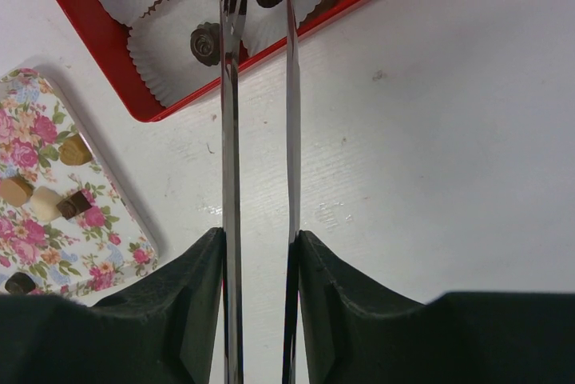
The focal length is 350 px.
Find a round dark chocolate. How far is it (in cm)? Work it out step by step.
Pixel: (204, 42)
Opposite edges: (190, 44), (219, 44)
Apparent size = 219 - 190 = 29 px
Actual size ≈ 2.1 cm
Distance from the camera = focal length * actual size / apparent size = 350 * 2.1 / 29 = 25.3 cm
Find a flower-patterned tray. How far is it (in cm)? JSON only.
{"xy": [79, 255], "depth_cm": 37.0}
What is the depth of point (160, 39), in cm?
26.0
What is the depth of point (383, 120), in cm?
26.2
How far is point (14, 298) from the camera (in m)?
0.034
